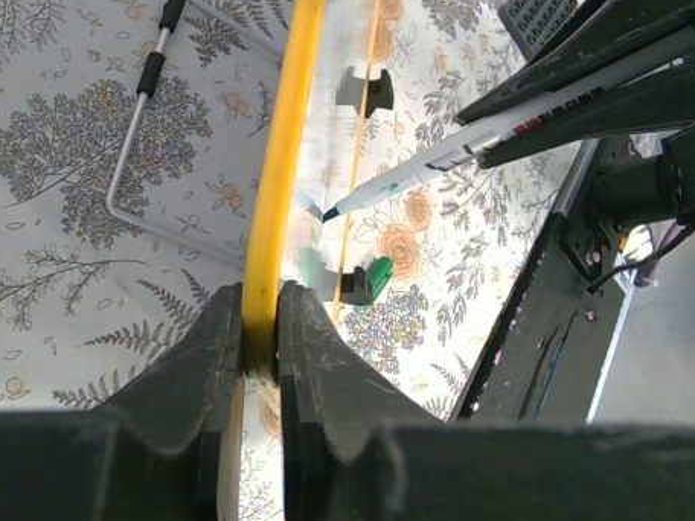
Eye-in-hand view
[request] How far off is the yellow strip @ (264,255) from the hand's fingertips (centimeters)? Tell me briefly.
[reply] 3.1 cm in a straight line.
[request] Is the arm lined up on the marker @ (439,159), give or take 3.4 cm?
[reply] nope
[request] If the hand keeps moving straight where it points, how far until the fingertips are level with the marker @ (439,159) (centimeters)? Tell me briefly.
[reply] Roughly 7.0 cm.
